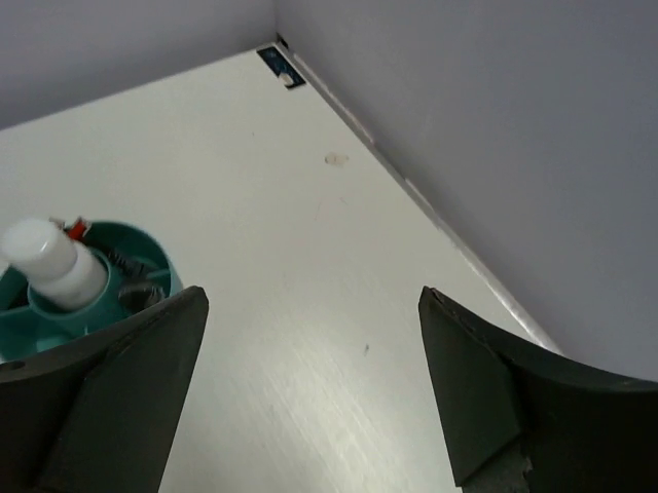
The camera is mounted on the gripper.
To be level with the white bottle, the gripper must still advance nine centimetres.
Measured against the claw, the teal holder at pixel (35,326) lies left.
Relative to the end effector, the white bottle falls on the left.
